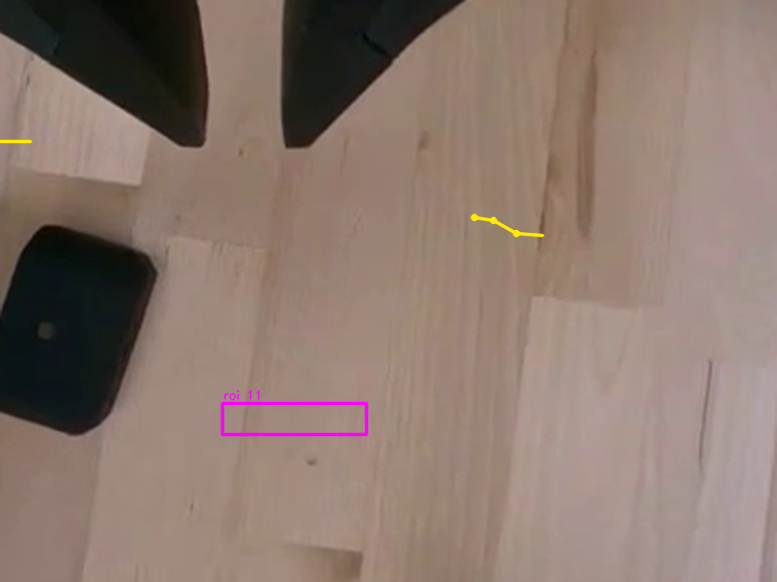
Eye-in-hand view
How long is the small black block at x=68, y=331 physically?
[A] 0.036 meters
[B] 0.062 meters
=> B
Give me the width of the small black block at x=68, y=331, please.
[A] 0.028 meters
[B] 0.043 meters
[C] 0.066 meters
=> B
